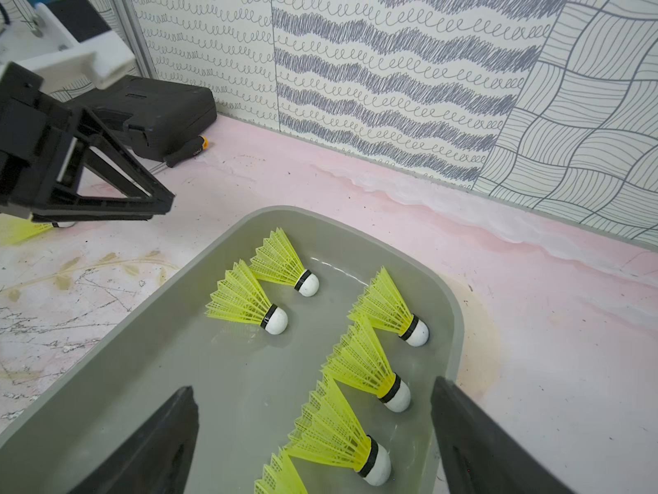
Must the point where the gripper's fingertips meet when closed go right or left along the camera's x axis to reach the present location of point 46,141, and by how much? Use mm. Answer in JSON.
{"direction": "left", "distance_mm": 157}

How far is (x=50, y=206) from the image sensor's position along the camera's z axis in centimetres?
14.8

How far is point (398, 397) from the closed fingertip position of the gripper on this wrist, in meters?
0.18

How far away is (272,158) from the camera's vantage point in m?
0.52

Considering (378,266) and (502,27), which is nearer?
(378,266)

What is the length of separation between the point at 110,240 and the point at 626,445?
601 mm

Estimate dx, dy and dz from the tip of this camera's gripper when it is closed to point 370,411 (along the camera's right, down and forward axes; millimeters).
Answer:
(42, 89, 160)

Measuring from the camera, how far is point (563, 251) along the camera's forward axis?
409 mm

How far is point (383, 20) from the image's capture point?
41.3cm

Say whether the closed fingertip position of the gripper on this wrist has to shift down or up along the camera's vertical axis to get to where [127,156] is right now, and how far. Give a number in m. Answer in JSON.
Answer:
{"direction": "up", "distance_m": 0.109}

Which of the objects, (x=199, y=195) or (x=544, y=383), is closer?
(x=544, y=383)

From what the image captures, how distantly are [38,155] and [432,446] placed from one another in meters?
0.29

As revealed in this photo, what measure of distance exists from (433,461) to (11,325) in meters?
0.43

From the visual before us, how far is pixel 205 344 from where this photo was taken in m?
0.28

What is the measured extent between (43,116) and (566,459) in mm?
447

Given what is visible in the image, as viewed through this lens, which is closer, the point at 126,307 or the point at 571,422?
the point at 571,422

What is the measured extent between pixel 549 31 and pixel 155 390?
583mm

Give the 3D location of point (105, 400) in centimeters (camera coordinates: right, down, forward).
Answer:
(-19.5, 12.4, 23.1)

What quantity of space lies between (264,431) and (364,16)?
0.52m

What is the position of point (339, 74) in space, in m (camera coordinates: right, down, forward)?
(0.017, -0.287, 0.488)

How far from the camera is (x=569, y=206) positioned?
46.5cm

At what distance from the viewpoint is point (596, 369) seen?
0.996 feet

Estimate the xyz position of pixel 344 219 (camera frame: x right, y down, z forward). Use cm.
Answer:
(2.2, -4.0, 42.3)

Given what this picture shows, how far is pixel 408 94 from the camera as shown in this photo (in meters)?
0.46

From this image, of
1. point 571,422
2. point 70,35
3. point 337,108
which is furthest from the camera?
point 337,108

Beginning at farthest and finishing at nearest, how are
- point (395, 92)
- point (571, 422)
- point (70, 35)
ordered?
point (395, 92)
point (571, 422)
point (70, 35)

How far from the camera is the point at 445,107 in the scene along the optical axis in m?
0.45
